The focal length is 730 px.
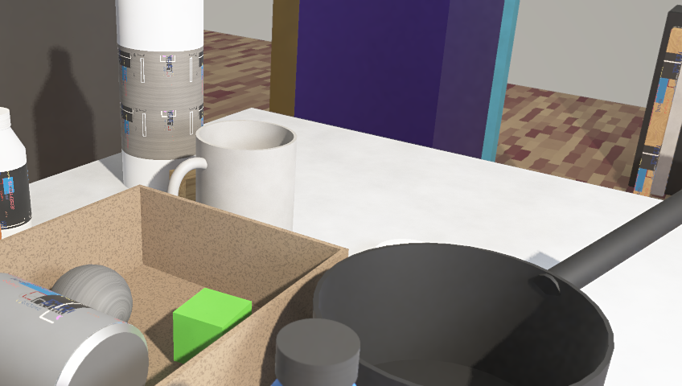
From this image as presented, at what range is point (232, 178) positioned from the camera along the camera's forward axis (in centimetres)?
63.6

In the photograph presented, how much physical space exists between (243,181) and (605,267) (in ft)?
1.01

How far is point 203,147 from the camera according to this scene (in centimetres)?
64.2

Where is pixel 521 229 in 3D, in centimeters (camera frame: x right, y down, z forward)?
(19.0, 3.8, 77.0)

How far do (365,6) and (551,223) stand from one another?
108.9 centimetres

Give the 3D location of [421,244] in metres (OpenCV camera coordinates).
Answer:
(0.054, 0.035, 0.497)

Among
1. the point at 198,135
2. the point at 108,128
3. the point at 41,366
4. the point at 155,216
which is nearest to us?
the point at 41,366

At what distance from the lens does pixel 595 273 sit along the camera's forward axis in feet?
1.58

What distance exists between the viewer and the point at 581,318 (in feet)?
1.47

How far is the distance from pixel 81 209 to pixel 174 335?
0.448 feet

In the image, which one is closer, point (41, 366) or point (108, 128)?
point (41, 366)

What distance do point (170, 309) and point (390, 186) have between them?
1.188 ft

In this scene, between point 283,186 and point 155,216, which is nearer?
point 155,216

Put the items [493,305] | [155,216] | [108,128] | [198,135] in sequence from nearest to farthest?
[493,305], [155,216], [198,135], [108,128]

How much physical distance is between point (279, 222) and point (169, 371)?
0.20 meters

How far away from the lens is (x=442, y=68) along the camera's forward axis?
67.46 inches

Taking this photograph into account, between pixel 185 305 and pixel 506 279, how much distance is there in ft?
0.71

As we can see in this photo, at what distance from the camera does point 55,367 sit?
0.39 m

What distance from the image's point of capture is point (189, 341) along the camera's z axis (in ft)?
1.60

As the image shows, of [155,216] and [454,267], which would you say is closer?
[454,267]

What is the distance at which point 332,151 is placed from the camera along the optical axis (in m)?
0.96

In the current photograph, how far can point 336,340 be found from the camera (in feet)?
0.86

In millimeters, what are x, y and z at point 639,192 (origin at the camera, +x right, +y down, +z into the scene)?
(785, -1, 1924)
